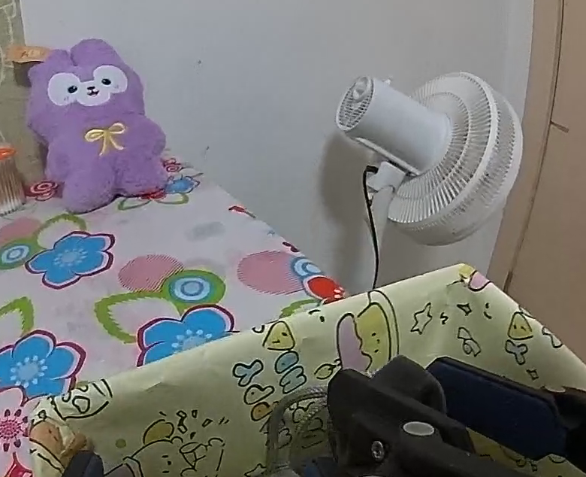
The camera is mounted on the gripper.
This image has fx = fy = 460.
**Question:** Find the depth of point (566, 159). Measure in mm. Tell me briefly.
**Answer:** The distance from the camera to point (566, 159) is 971 mm.

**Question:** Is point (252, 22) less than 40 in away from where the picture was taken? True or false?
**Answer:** true

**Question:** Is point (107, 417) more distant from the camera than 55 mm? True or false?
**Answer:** true

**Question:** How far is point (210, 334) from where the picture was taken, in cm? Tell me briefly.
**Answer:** The estimated depth of point (210, 334) from the camera is 30.2 cm.

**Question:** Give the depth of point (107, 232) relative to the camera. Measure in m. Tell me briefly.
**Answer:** From the viewpoint of this photo, point (107, 232) is 0.426 m away.

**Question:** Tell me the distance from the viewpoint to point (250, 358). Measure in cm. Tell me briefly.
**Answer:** The range from the camera to point (250, 358) is 15.7 cm.

